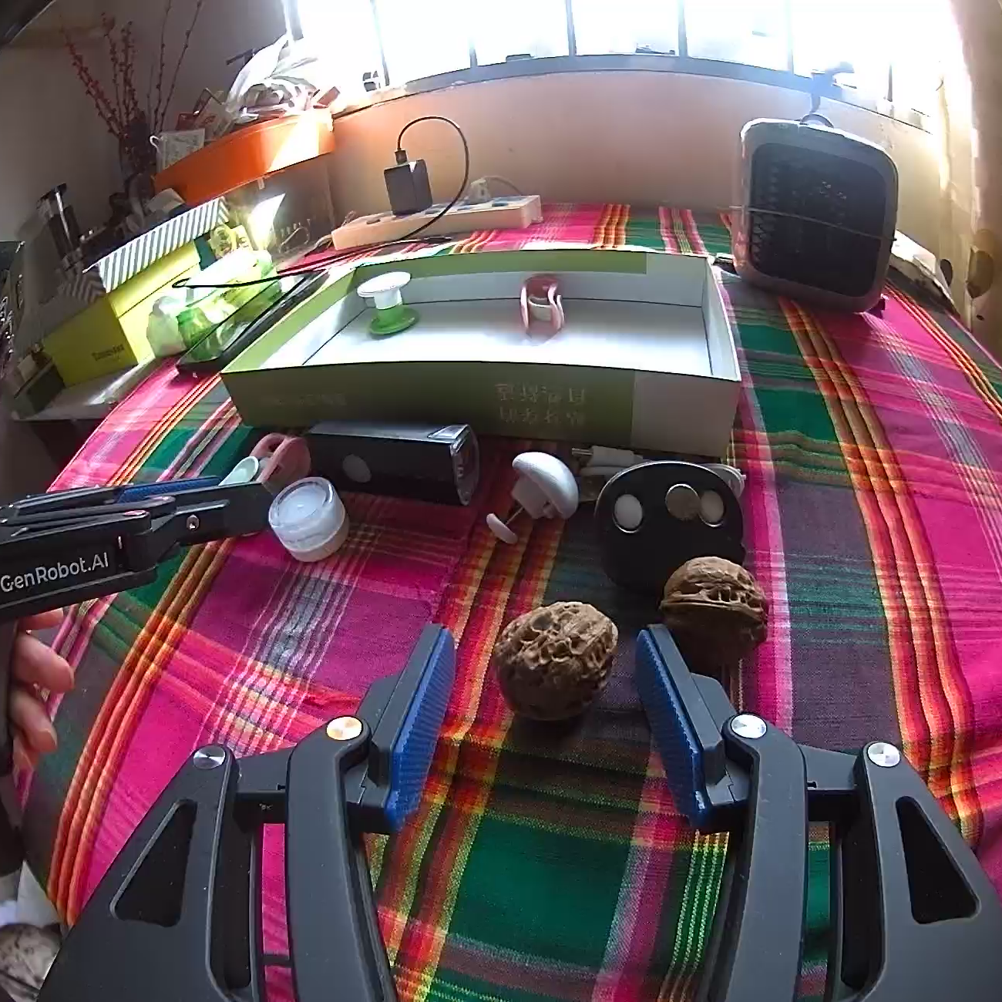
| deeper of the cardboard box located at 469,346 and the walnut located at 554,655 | The cardboard box. |
